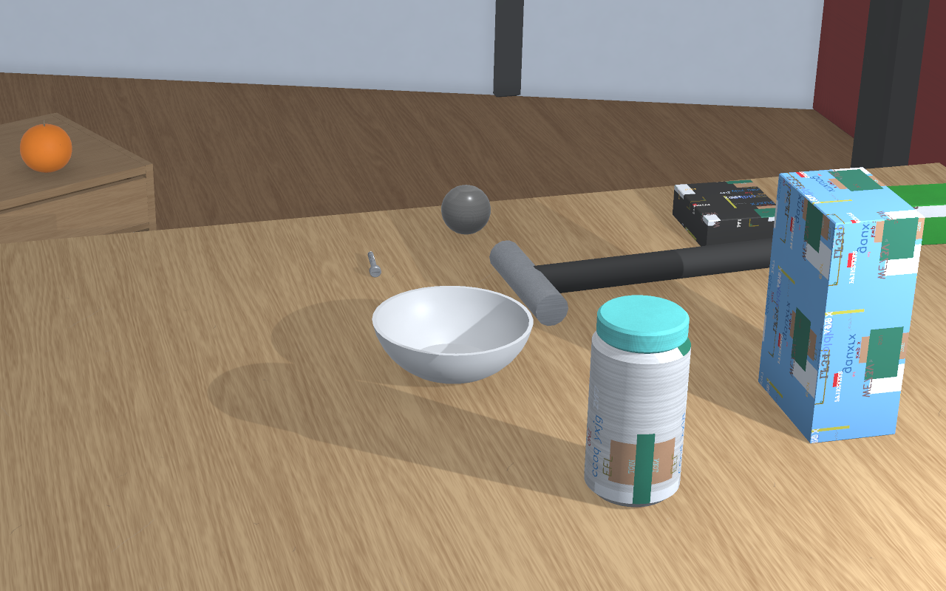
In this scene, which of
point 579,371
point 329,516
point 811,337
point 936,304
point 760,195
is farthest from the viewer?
point 760,195

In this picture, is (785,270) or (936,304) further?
(936,304)

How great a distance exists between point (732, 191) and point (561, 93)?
3.249 metres

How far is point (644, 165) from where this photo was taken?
4.361 meters

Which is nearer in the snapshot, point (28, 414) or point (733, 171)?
point (28, 414)

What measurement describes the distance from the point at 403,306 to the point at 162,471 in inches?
9.82

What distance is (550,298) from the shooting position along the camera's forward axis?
1.391 meters

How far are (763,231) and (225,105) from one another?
330.7cm

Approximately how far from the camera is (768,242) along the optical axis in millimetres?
1497

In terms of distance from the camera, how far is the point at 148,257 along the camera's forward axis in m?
1.503

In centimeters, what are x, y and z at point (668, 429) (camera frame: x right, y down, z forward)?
(12.3, 8.4, 113.6)

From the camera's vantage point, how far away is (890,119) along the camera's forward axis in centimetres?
381.4

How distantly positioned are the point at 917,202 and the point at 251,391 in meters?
0.618

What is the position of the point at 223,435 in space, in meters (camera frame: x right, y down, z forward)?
(-0.170, 0.096, 1.233)

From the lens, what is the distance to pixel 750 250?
1.489 metres

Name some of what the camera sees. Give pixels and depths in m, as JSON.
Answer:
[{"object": "bowl", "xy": [452, 332], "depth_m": 1.364}, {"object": "box", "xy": [724, 211], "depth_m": 1.545}]

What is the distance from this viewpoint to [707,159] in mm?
4408

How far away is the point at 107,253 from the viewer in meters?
1.508
